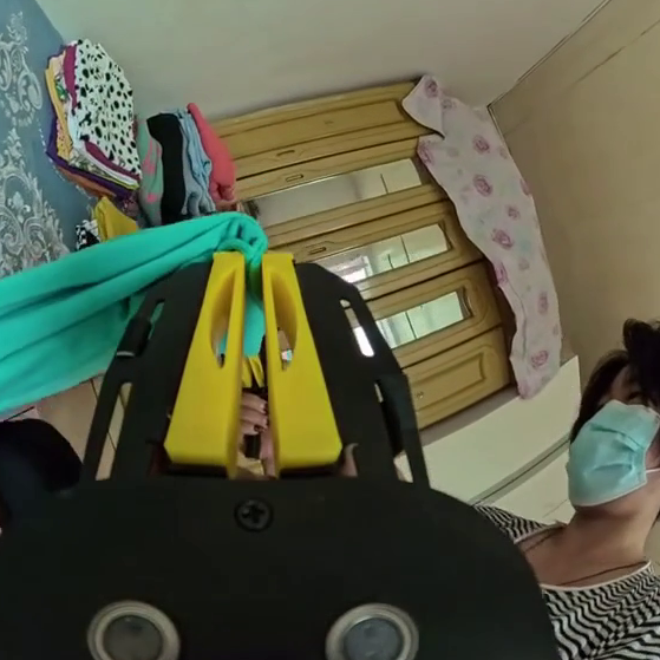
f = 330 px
<question>how about the spot at pixel [56, 253], is it farther than 0.3 m from the camera
True or false?</question>
<answer>True.</answer>
<question>Estimate depth: the spot at pixel [106, 177]. In m, please.</question>
<answer>The camera sees the spot at pixel [106, 177] at a depth of 1.00 m.</answer>
<question>What's the camera's distance to the spot at pixel [514, 110]? In m, please.</question>
<answer>In this image, the depth of the spot at pixel [514, 110] is roughly 3.19 m.</answer>
<question>What's the 3D distance the spot at pixel [56, 253] to the spot at pixel [379, 86]? In m, please.</question>
<answer>Measured in 3D, the distance from the spot at pixel [56, 253] to the spot at pixel [379, 86] is 2.70 m.</answer>
<question>Please report the distance between the lens and the spot at pixel [405, 169]. In m, please.</question>
<answer>Seen from the camera, the spot at pixel [405, 169] lies at a depth of 2.39 m.</answer>
<question>What's the camera depth reading for the spot at pixel [379, 86]? In m, please.</question>
<answer>The spot at pixel [379, 86] appears at a camera distance of 2.29 m.</answer>
<question>Between the spot at pixel [352, 27] and the spot at pixel [252, 95], which is further from where the shot was taken?</question>
<answer>For the spot at pixel [252, 95] versus the spot at pixel [352, 27], the deeper object is the spot at pixel [252, 95].</answer>
<question>Measure the straight-line distance from the spot at pixel [252, 95] to the spot at pixel [352, 27]. In m, please.</question>
<answer>The spot at pixel [252, 95] and the spot at pixel [352, 27] sit about 0.86 m from each other.</answer>
